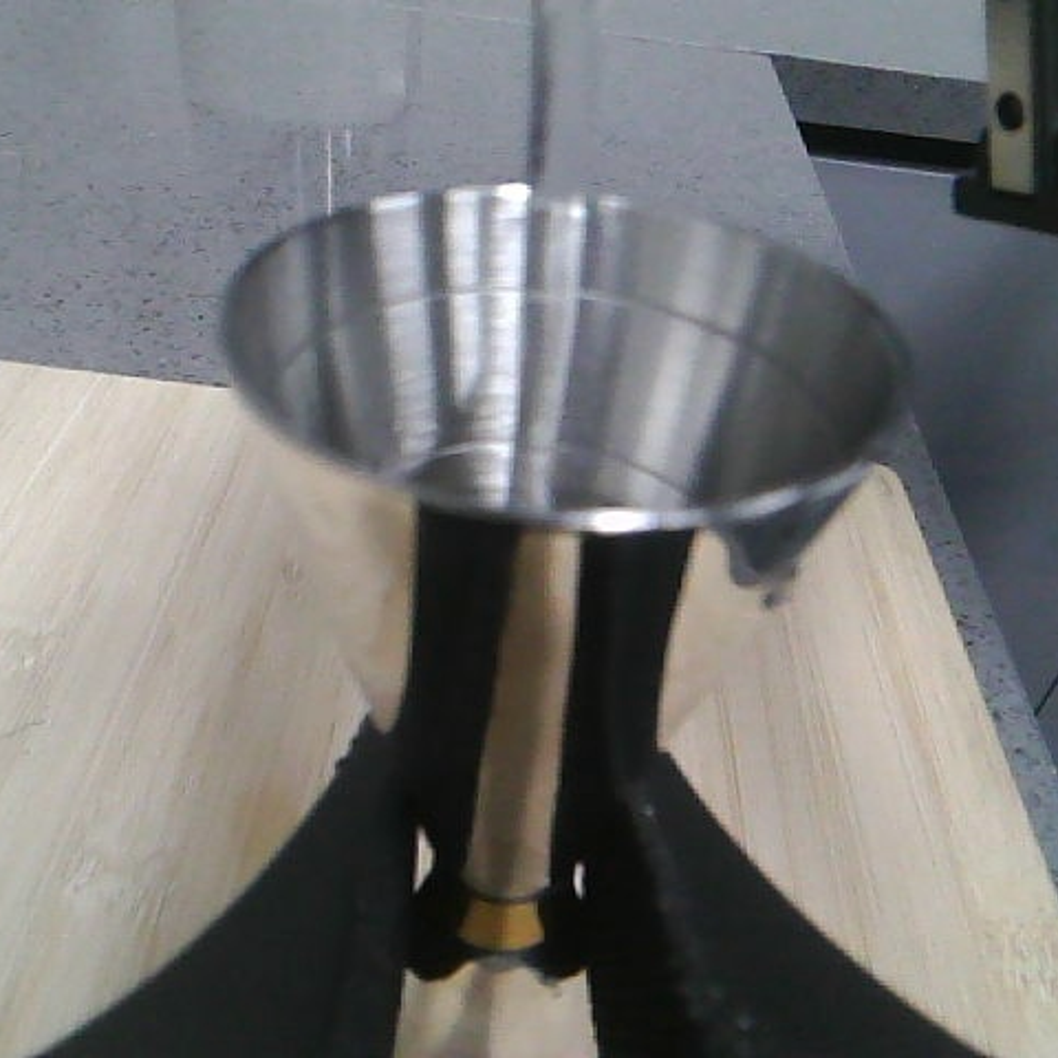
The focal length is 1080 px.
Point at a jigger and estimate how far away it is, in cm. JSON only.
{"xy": [576, 424], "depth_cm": 13.0}
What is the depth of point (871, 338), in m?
0.101
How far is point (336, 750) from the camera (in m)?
0.211
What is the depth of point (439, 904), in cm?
7.9
